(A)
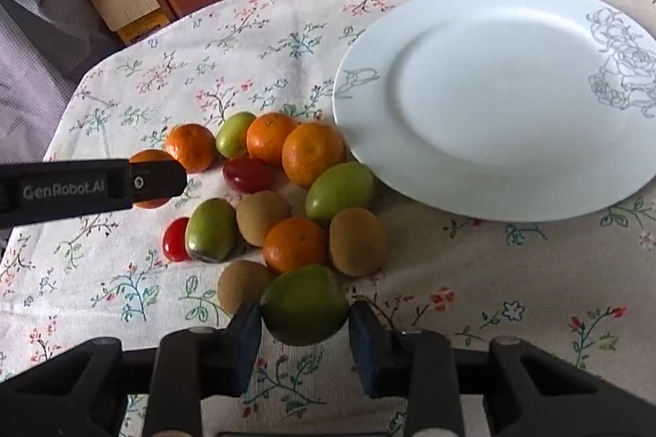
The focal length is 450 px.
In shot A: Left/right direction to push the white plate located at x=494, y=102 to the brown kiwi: left.
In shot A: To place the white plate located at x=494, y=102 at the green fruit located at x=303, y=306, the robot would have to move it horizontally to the left in the image.
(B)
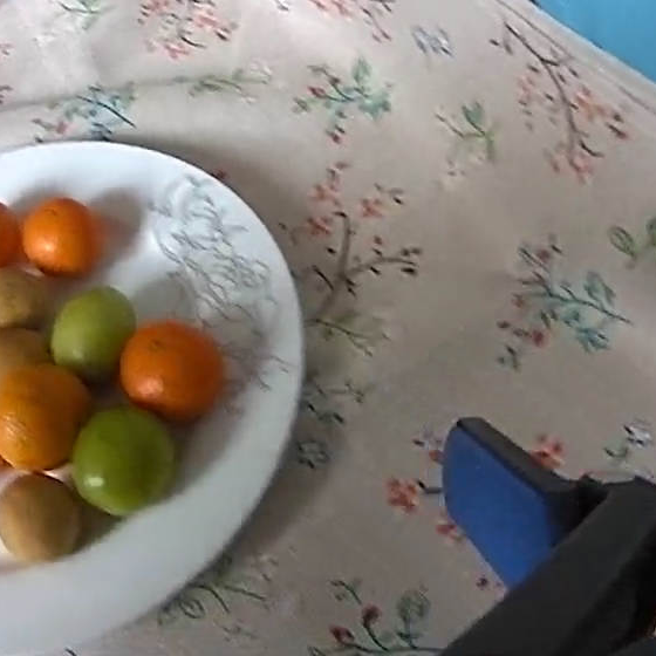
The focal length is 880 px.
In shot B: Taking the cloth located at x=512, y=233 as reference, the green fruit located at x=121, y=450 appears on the left side in the photo.
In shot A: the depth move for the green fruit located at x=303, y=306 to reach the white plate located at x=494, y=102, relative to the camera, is farther
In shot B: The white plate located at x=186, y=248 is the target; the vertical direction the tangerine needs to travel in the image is up.
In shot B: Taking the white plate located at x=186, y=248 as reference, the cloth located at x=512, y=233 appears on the right side in the photo.
